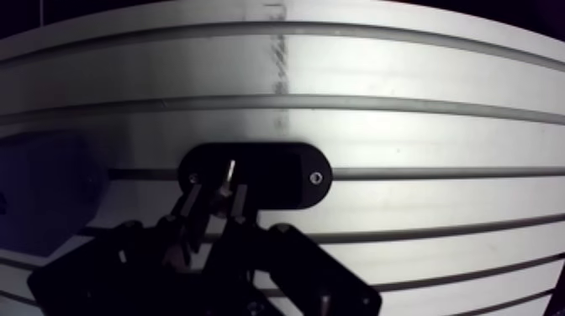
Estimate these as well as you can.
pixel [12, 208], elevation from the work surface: 71 millimetres.
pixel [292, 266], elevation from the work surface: 109 millimetres.
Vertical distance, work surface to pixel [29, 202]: 70 millimetres.
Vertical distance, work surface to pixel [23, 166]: 70 millimetres.
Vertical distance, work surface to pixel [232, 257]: 120 millimetres.
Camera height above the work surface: 215 millimetres.
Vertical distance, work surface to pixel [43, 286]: 140 millimetres.
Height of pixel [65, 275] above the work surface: 133 millimetres.
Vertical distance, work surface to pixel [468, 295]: 0 millimetres.
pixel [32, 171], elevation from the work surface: 65 millimetres.
